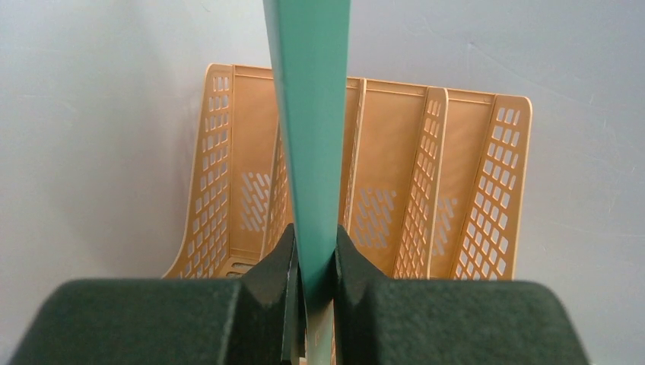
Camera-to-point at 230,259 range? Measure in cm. 47.3 centimeters
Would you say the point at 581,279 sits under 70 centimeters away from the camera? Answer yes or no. Yes
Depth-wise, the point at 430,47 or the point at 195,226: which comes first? The point at 195,226
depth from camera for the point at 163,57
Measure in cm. 34.7 centimeters
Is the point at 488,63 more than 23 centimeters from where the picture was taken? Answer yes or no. Yes
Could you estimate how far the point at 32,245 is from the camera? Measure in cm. 28.7 centimeters
